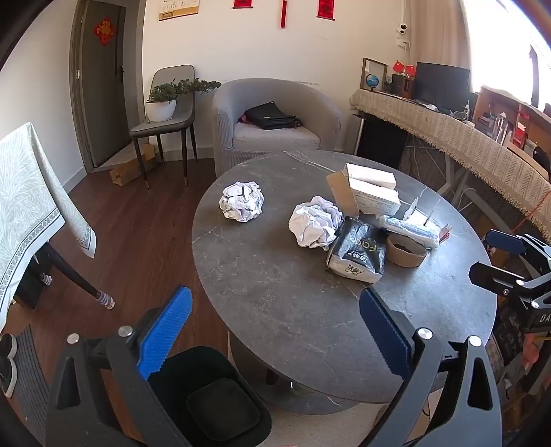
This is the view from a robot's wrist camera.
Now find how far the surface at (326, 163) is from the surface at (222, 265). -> 308 millimetres
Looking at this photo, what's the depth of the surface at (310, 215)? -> 214 millimetres
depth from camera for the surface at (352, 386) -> 114 millimetres
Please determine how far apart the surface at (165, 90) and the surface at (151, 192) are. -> 672 millimetres
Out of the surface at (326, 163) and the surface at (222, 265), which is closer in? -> the surface at (222, 265)
